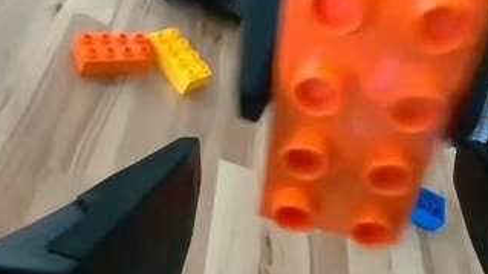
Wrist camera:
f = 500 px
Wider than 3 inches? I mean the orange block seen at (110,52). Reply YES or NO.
NO
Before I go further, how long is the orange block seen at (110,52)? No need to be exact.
3 inches
